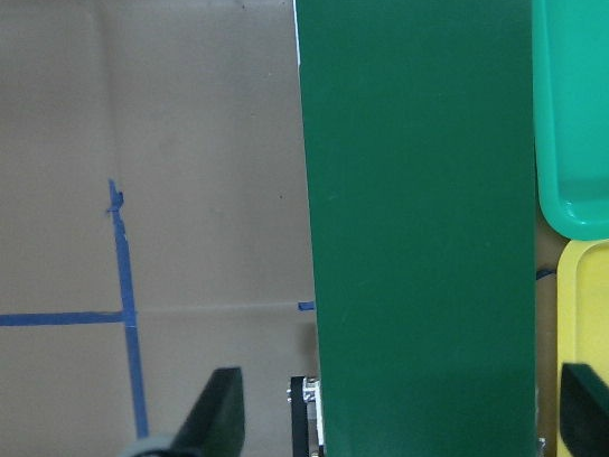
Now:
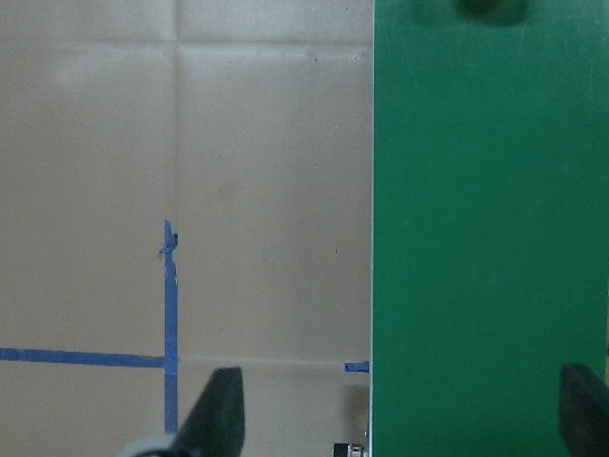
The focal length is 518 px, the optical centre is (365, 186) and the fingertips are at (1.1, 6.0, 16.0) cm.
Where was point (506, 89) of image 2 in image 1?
[425, 24]
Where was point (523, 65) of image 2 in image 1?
out of view
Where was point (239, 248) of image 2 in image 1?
[184, 201]
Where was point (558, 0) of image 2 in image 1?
out of view
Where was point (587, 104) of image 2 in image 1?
[503, 35]
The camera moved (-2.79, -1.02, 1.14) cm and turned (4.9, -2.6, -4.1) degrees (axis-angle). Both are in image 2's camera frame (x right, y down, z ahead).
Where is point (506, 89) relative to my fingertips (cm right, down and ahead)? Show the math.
Match in image 1: (425, 24)
Lens distortion: small
Corrected for the turn = (425, 24) rotated by (-4.9, 2.6, 4.1) degrees = (457, 76)
Parallax in x = 457 − 506 = -49 px
Pixels from centre = 457 − 365 = 92 px
Depth = (focal length × move right − pixels from centre × move ahead) ÷ parallax = (518 × (-2.79) − 92 × 1.14) ÷ (-49) = (-1445.22 − 104.88) ÷ (-49) = -1550.1 ÷ (-49) = 31.6 cm
Right of the camera = (x − centre x) × depth ÷ focal length = (506 − 365) × 31.6 ÷ 518 = 8.6 cm
Down from the camera = (y − centre y) × depth ÷ focal length = (89 − 186) × 31.6 ÷ 518 = -5.9 cm
Offset = (right, down, depth) − fingertips = (8.6, -5.9, 31.6) − (1.1, 6.0, 16.0) = (7.5, -11.9, 15.6) cm
Between the fingers? no
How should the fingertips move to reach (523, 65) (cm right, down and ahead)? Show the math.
Match in image 1: out of view, so can't triangulate
Estimated depth ≈ 31.5 cm
Right of the camera = (x − centre x) × depth ÷ focal length = (523 − 365) × 31.5 ÷ 518 = 9.6 cm
Down from the camera = (y − centre y) × depth ÷ focal length = (65 − 186) × 31.5 ÷ 518 = -7.4 cm
Offset = (right, down, depth) − fingertips = (9.6, -7.4, 31.5) − (1.1, 6.0, 16.0) = (8.5, -13.4, 15.5) cm
Between the fingers? no
